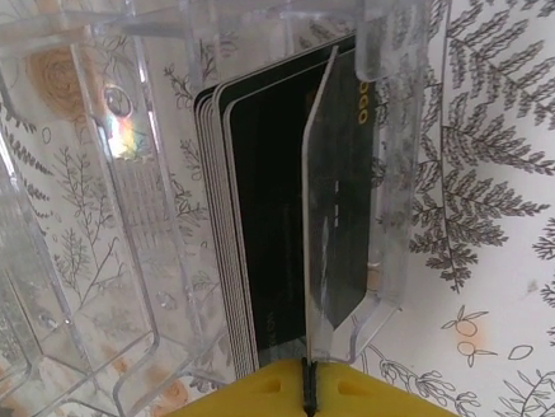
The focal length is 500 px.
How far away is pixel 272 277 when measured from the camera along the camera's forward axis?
118 mm

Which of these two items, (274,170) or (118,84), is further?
(118,84)

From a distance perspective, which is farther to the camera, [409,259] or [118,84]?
[118,84]

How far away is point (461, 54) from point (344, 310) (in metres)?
0.081

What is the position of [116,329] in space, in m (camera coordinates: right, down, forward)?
(-0.088, 0.067, 0.275)

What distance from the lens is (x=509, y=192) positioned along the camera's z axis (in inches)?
5.05

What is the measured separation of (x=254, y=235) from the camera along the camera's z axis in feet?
0.352

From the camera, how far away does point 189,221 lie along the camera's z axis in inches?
7.81

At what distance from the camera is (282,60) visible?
0.330 feet

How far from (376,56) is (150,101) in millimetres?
94

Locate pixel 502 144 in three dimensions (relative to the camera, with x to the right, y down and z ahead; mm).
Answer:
(57, -16, 123)

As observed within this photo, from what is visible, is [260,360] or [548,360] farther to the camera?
[548,360]

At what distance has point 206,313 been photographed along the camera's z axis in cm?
22.5

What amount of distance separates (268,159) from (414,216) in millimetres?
62

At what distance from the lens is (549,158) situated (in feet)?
0.390

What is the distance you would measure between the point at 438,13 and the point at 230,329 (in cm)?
9.2

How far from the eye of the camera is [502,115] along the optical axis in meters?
0.119
